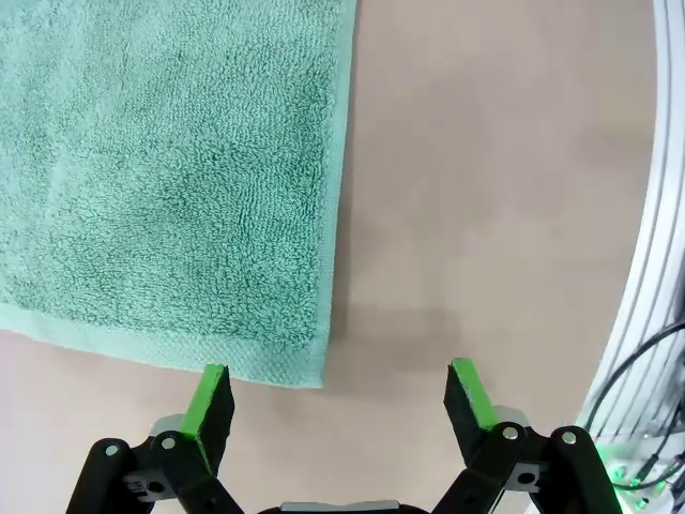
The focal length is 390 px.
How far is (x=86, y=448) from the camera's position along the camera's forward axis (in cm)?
19.3

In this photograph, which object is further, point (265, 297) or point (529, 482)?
point (265, 297)

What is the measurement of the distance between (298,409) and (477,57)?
171mm

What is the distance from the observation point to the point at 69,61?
0.131 m

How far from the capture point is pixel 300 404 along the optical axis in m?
0.172

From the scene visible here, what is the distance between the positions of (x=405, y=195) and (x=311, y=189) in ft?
0.116

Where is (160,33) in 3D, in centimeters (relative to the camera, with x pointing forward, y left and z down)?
(12.9, 7.5, -9.5)

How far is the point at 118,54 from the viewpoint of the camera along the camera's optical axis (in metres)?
0.131

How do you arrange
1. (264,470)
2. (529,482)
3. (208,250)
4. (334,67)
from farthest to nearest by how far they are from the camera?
1. (264,470)
2. (208,250)
3. (334,67)
4. (529,482)

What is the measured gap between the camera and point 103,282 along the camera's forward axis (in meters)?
0.159

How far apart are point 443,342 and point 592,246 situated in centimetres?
7.9

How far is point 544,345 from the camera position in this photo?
6.29 inches

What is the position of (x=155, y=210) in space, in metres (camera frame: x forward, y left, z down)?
(0.149, 0.078, -0.022)

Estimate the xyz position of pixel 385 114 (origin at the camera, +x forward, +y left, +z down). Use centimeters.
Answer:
(13.6, -1.6, -5.5)

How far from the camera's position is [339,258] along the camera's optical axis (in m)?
0.152

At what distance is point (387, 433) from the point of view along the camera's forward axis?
0.175 metres

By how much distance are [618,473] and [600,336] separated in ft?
1.092

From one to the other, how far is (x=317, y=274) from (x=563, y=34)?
14.5cm

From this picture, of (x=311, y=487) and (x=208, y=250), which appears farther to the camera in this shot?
(x=311, y=487)

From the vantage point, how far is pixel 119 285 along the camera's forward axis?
0.521ft

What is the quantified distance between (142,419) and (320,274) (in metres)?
0.132

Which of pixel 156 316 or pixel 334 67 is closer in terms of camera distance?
pixel 334 67

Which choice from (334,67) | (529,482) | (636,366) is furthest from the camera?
(636,366)
